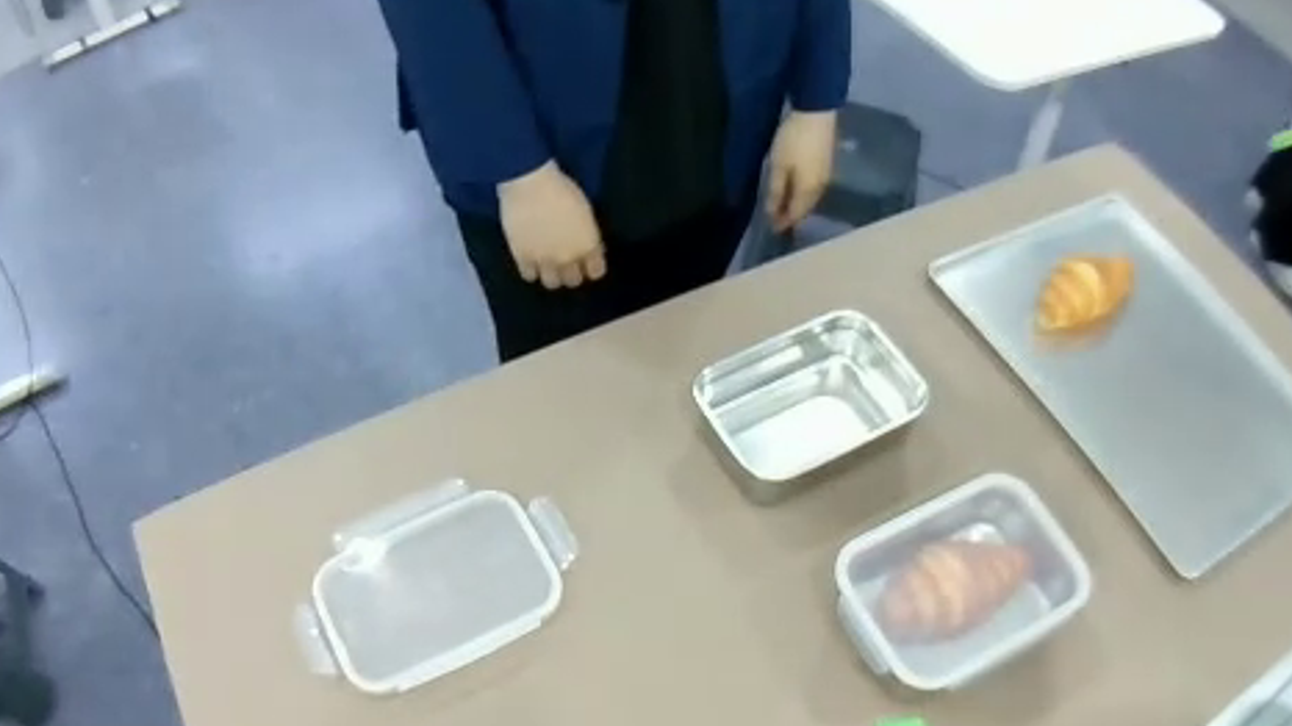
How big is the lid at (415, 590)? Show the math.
Real size ≈ 23.5 cm
Opposite edges: (303, 647), (561, 518)
Size in pixels = √((561 - 303)² + (647 - 518)²) = 288 px
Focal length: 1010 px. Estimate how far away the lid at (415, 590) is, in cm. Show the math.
Distance from the camera = focal length × real size / size in pixels = 1010 × 23.5 / 288 = 82.4 cm
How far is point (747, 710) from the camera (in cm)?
73.9
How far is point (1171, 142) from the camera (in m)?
2.412
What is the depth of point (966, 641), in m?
0.757
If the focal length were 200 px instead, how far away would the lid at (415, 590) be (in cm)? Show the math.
Distance from the camera = focal length × real size / size in pixels = 200 × 23.5 / 288 = 16.3 cm
